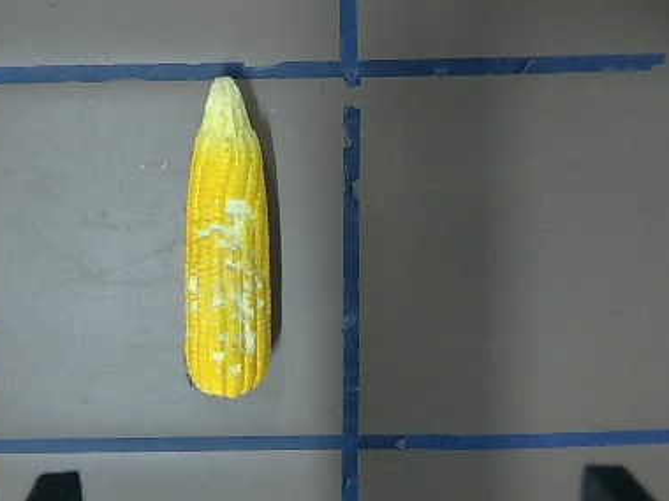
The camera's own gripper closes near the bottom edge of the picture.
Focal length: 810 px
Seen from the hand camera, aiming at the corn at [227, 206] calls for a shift up.
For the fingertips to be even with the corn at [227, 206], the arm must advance 297 mm.
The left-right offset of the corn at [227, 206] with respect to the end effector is 32 mm to the left.
